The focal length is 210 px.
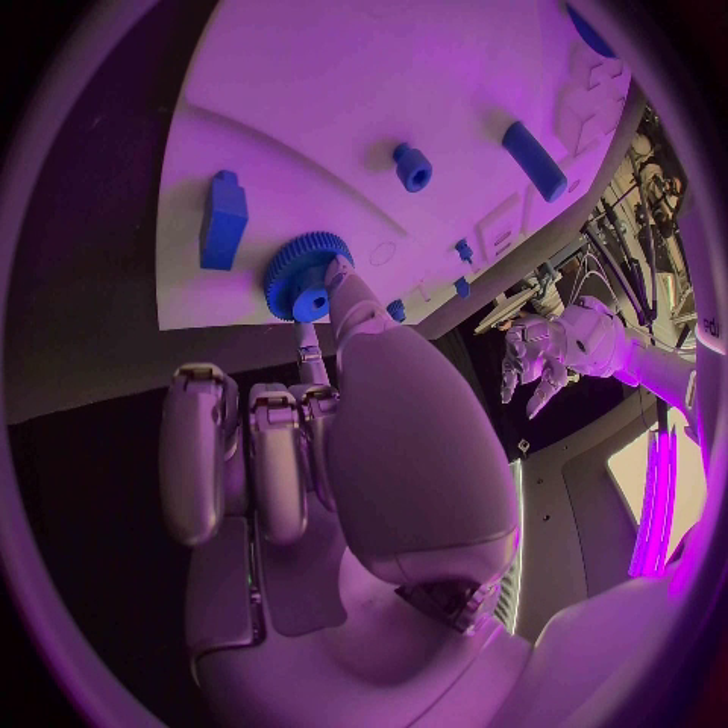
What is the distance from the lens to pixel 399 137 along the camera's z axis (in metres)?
0.066

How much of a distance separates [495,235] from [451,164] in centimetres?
13.6

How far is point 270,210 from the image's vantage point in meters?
0.079

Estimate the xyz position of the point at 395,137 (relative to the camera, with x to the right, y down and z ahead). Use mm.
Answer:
(16, -76, 65)

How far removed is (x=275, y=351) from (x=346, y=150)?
0.184 metres

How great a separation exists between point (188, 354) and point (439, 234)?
22.5cm

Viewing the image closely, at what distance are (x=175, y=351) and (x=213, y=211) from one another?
0.418 ft

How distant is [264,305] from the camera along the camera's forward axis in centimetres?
13.9

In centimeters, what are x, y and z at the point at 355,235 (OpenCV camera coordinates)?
(-0.1, -6.5, 12.1)

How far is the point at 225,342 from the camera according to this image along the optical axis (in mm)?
151

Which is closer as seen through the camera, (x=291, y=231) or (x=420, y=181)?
(x=420, y=181)

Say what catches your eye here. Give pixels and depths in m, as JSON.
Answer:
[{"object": "blue block", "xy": [225, 220], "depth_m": 0.050}, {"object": "gear", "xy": [304, 276], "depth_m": 0.109}]

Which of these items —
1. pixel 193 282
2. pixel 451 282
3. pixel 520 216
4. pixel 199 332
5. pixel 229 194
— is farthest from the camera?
pixel 451 282

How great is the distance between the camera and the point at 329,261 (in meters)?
0.112

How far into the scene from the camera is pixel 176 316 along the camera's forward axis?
3.80 inches

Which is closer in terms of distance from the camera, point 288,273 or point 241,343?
point 288,273

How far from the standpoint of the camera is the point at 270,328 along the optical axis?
17.1cm

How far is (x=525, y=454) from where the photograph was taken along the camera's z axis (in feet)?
6.776
